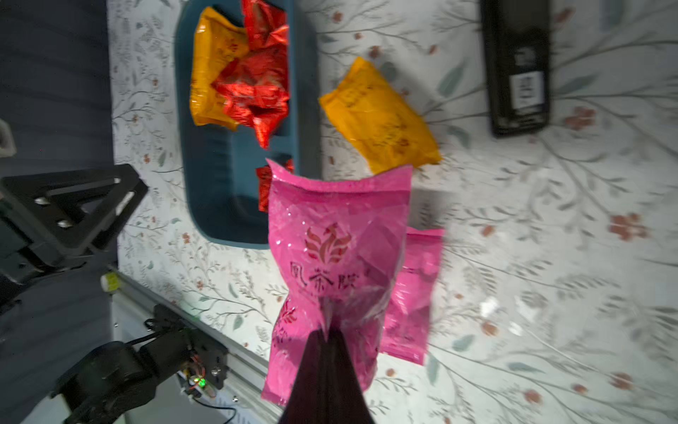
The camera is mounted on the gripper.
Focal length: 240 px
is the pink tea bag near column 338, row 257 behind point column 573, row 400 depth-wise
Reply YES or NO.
NO

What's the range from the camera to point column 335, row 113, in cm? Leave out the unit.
21.7

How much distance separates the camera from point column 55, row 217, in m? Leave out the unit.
0.181

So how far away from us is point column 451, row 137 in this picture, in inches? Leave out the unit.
8.3

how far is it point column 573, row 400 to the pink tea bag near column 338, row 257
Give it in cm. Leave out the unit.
25.1

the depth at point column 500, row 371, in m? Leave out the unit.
0.208

